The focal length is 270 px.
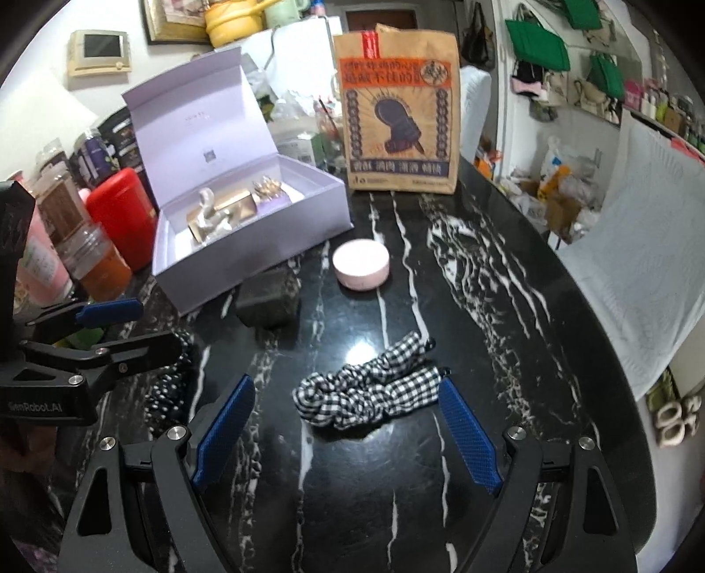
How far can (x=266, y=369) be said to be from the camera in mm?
197

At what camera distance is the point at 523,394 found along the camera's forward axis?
0.151 metres

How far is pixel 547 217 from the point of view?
1392mm

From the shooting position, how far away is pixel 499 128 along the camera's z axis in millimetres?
1402

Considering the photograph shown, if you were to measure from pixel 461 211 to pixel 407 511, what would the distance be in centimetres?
32.2

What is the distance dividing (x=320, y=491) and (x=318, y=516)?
17 millimetres

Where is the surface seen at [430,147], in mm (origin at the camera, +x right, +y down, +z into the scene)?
(107, -199, 299)

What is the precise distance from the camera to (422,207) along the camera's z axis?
12.74 inches

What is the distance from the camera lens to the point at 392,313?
0.217 meters

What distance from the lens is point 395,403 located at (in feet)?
0.494

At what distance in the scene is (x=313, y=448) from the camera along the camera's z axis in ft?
0.500

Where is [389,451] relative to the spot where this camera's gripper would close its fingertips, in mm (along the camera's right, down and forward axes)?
(24, 54, 16)

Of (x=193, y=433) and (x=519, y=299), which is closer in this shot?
(x=193, y=433)

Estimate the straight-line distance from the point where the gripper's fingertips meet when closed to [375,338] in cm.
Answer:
7.7

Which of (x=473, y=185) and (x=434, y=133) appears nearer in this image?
(x=434, y=133)

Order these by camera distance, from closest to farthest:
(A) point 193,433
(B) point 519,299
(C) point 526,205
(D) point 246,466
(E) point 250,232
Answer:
(A) point 193,433 < (D) point 246,466 < (B) point 519,299 < (E) point 250,232 < (C) point 526,205

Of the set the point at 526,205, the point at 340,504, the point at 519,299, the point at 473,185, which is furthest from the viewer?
the point at 526,205

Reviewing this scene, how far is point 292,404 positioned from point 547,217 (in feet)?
6.341

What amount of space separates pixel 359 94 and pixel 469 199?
0.204 m

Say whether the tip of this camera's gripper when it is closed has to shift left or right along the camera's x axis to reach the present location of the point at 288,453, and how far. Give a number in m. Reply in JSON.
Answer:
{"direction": "left", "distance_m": 0.038}

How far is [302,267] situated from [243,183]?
24.5 centimetres

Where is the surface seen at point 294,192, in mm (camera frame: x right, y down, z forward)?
(-84, -172, 399)

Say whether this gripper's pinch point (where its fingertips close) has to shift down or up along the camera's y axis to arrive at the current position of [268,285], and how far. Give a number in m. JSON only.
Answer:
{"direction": "up", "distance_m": 0.049}

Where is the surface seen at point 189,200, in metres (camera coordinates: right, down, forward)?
(-0.257, -0.163, 0.366)

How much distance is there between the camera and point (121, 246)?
29.3 centimetres

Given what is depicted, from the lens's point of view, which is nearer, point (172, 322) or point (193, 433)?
point (193, 433)

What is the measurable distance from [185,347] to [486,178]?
18.83 inches
